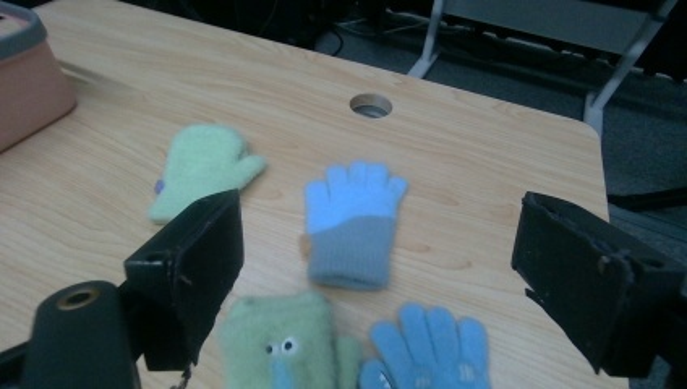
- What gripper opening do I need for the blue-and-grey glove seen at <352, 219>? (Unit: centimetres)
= 7.1
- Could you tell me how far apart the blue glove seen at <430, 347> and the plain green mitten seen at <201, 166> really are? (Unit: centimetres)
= 22.9
